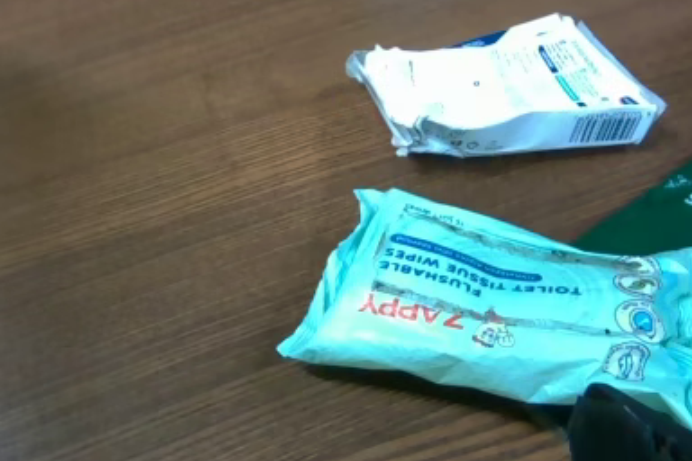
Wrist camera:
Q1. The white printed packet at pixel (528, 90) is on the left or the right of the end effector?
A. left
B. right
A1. B

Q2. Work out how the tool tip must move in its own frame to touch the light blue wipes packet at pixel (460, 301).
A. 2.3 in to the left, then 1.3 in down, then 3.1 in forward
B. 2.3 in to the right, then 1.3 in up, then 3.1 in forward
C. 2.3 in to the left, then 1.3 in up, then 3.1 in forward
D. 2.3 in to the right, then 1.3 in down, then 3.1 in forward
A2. D

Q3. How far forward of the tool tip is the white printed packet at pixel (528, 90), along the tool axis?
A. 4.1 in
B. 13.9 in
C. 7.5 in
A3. C

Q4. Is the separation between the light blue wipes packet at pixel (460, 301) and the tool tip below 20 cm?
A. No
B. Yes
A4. B

